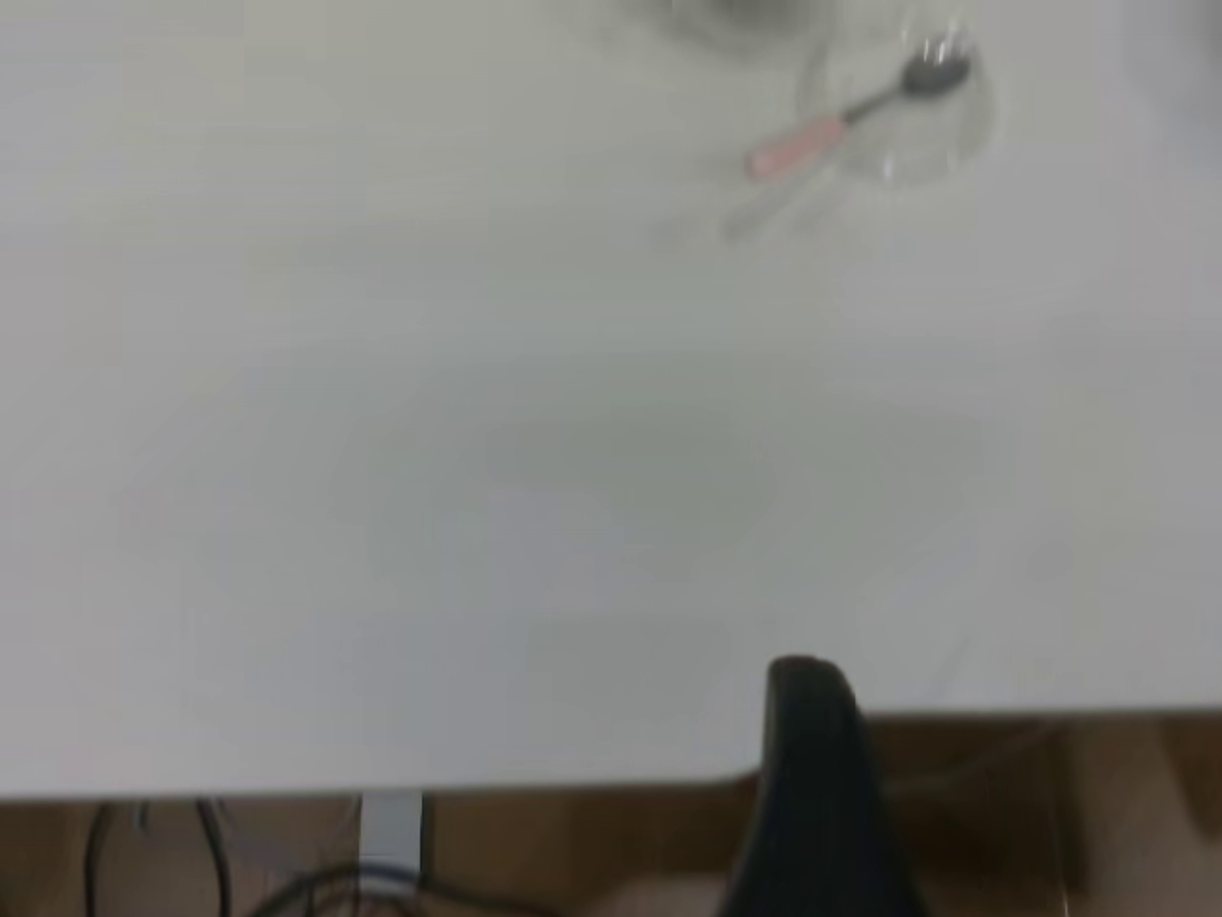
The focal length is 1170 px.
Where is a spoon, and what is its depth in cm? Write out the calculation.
Pixel: (940, 67)
Opposite edges: (763, 178), (968, 46)
Size in pixels = √((968 - 763)² + (178 - 46)²) = 244 px
Actual size ≈ 11.8 cm
Distance = focal length · actual size / size in pixels = 1170 · 11.8 / 244 = 56.6 cm
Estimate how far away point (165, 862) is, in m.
1.270
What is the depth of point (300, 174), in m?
0.537
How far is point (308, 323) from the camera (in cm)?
51.2
